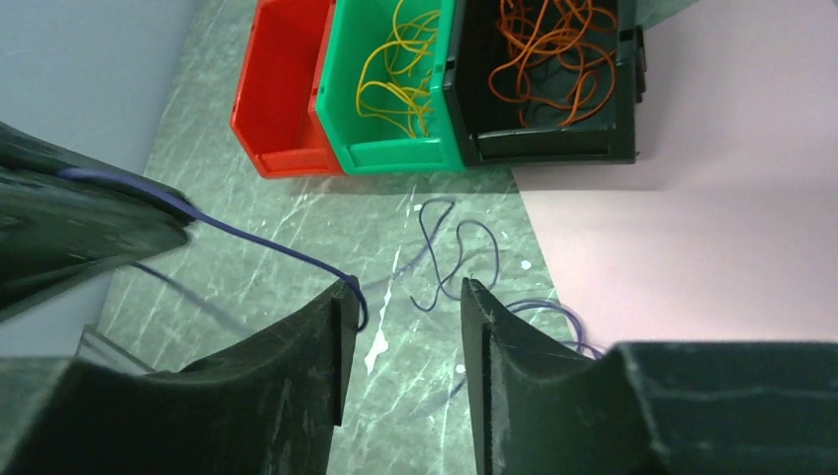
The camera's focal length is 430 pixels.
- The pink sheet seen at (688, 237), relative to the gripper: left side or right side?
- Right.
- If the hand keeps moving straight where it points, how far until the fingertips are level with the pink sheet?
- About 9.3 centimetres.
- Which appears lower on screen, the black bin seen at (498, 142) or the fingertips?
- The fingertips.
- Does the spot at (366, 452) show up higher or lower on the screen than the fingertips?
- Lower.
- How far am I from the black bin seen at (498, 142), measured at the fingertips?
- About 18.9 centimetres.
